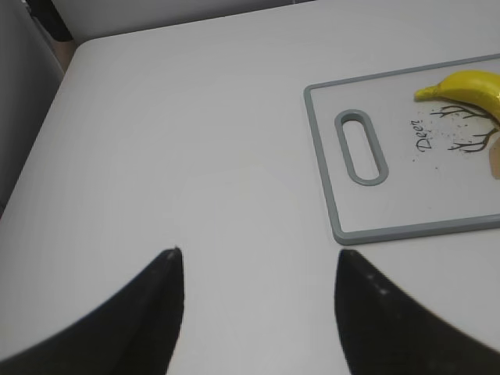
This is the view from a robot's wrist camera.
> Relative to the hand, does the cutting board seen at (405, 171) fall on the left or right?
Right.
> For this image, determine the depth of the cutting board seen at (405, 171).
39.6 cm.
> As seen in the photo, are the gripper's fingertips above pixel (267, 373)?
Yes.
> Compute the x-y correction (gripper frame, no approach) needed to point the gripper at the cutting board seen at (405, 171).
Right by 15.3 cm, down by 6.1 cm.
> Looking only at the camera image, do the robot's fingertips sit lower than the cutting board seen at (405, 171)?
Yes.
